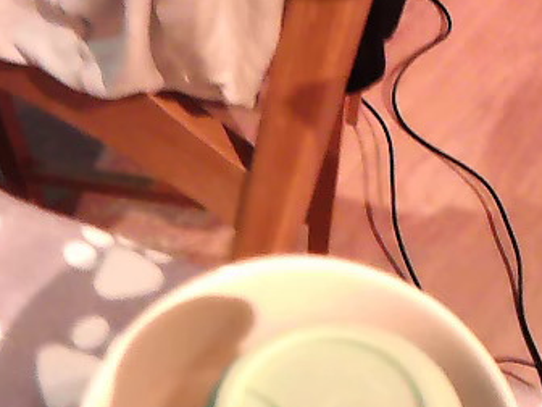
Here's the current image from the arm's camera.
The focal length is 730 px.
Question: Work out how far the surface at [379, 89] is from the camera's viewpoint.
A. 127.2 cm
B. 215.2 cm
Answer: A

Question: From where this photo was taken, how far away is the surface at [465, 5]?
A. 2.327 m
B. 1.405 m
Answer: B

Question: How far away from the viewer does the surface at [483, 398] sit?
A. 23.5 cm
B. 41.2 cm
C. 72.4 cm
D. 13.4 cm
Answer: D

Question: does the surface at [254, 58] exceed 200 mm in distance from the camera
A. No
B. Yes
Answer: B

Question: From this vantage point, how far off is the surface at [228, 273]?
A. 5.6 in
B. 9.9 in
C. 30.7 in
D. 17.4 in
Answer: A

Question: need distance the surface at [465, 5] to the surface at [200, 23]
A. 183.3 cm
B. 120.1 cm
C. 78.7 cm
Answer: B

